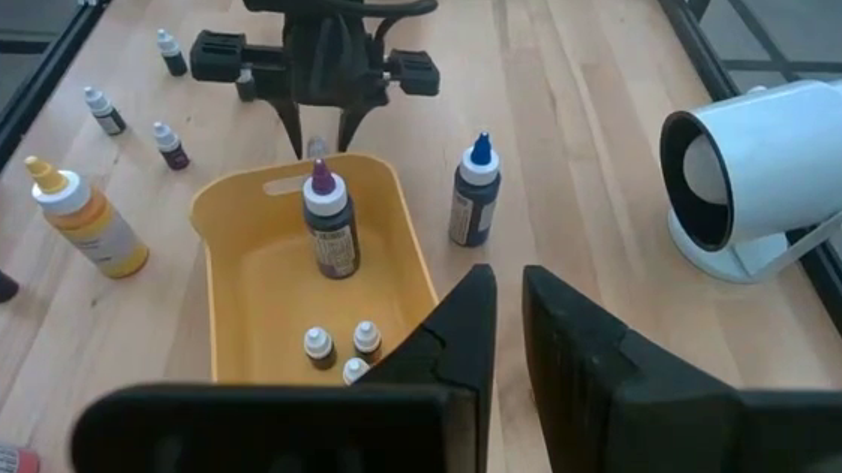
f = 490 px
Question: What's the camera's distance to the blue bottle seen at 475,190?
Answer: 360 mm

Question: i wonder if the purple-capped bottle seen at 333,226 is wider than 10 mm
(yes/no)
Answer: Yes

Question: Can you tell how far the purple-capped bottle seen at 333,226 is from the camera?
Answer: 334 mm

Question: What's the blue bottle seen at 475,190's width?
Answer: 32 mm

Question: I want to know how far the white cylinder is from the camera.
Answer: 312 mm

